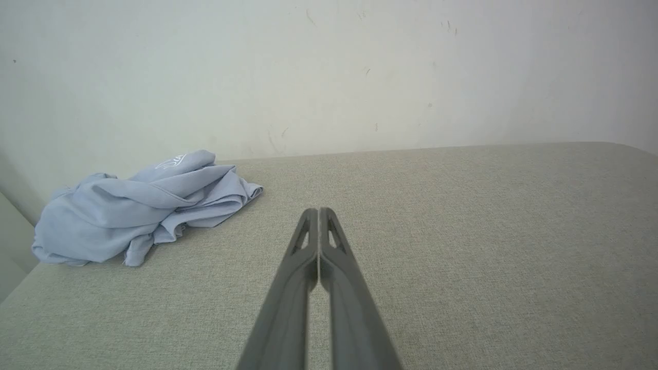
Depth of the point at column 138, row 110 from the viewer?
The z-distance from the camera to the point at column 138, row 110 is 58.4 centimetres.
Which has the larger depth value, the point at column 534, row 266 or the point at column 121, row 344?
Comparing the point at column 534, row 266 with the point at column 121, row 344, the object at greater depth is the point at column 534, row 266.
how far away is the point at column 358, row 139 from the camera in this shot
The camera is separated from the point at column 358, row 139 by 65.2 centimetres.
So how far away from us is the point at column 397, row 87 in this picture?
The range from the camera to the point at column 397, row 87 is 58.1 centimetres.
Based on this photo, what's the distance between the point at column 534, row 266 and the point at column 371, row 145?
The distance separating the point at column 534, row 266 and the point at column 371, row 145 is roughly 45.7 centimetres.
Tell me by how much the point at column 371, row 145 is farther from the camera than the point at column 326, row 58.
The additional distance from the camera to the point at column 371, row 145, beyond the point at column 326, row 58, is 12.0 centimetres.
